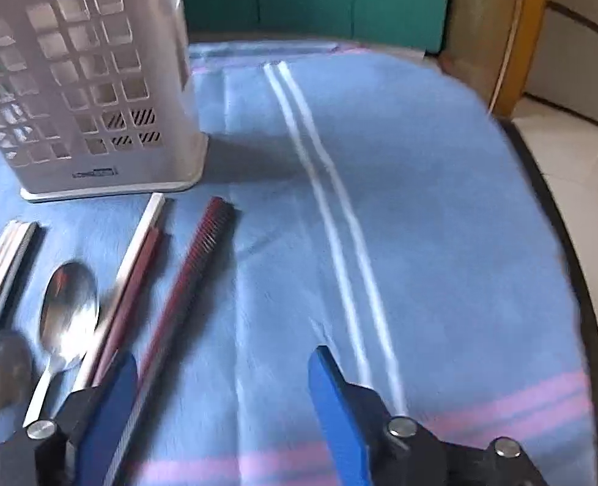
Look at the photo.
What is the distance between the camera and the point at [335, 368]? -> Around 10.5cm.
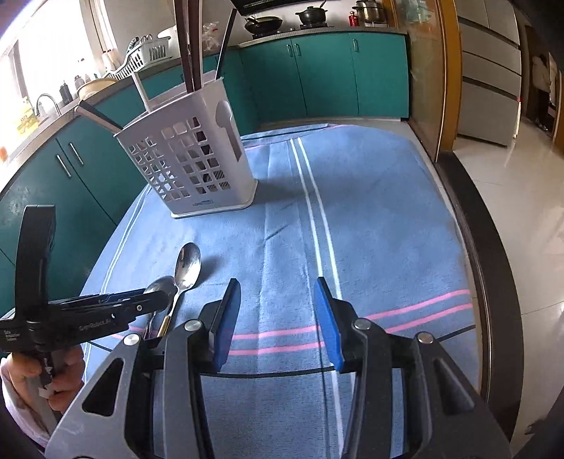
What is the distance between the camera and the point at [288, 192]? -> Around 28.1cm.
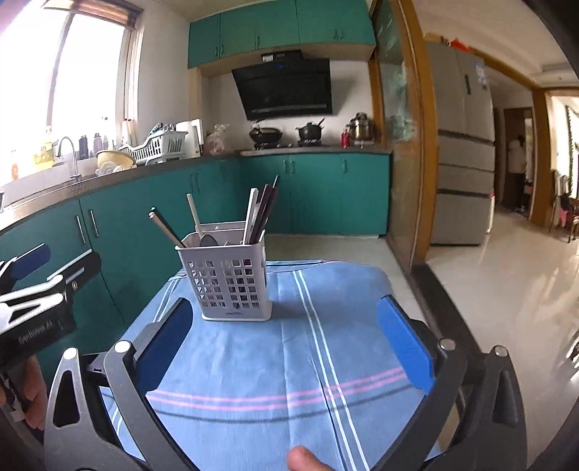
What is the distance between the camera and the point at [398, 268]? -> Around 141.7cm.
